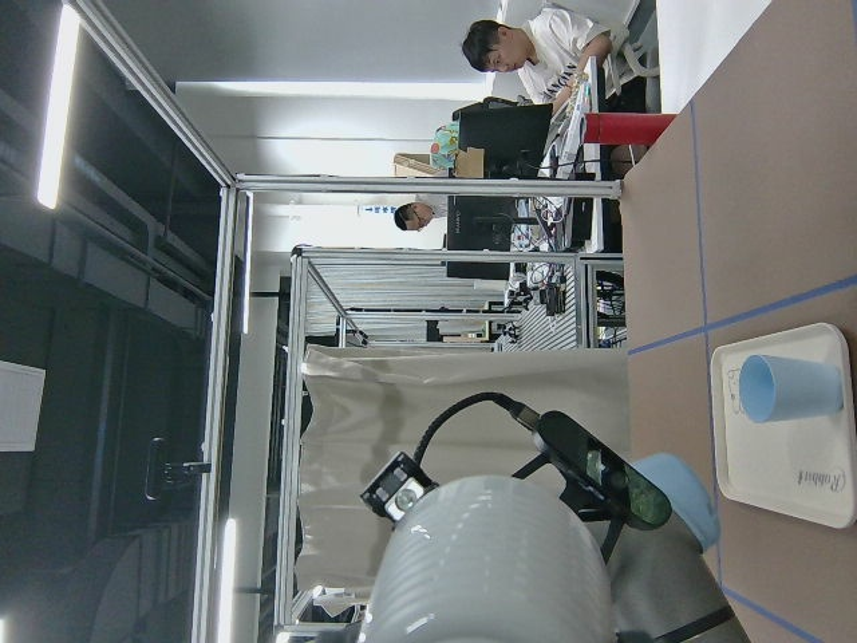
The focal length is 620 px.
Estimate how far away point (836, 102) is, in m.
0.68
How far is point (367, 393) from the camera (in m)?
1.97
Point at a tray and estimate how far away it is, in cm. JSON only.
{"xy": [790, 468], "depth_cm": 75.9}
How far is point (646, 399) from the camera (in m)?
1.27
